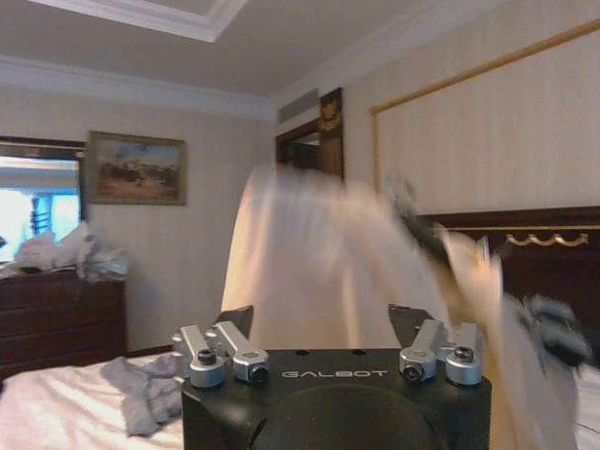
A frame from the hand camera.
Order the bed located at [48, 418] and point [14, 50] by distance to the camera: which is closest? the bed located at [48, 418]
